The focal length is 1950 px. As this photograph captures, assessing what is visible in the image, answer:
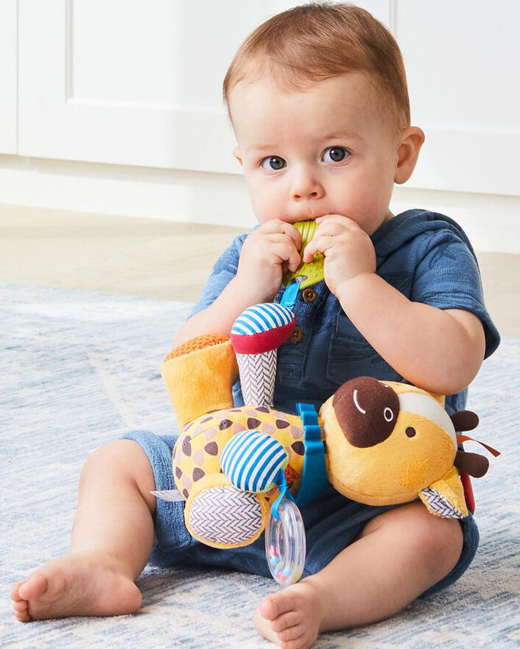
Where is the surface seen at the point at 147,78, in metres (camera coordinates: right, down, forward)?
(-0.23, -0.51, 4.06)

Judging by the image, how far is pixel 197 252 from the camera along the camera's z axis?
3545 mm

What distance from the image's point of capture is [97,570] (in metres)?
1.22

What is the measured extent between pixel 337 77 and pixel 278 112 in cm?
5

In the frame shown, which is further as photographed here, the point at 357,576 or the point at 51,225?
the point at 51,225

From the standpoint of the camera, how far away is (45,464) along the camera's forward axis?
176 cm

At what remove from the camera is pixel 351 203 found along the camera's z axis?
1.34 m

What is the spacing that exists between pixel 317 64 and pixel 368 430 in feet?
0.87

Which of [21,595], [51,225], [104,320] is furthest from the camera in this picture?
[51,225]

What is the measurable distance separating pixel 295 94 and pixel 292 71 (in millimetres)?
17

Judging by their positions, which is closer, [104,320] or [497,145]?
[104,320]

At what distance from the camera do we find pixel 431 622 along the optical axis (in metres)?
1.23

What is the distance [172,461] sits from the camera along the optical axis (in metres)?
1.36

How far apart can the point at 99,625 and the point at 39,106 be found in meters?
3.17

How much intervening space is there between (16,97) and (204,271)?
1.24m

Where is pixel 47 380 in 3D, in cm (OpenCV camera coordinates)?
(-24, 6, 221)

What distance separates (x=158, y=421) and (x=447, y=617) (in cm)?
80

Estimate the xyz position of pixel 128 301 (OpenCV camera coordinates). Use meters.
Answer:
(-0.19, -0.03, 2.88)

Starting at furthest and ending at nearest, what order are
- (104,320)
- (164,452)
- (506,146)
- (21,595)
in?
(506,146) → (104,320) → (164,452) → (21,595)

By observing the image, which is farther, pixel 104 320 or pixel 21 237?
pixel 21 237

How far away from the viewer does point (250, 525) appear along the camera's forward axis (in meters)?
1.18

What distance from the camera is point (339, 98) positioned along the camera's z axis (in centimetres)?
130

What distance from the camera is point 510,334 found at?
2.58 metres
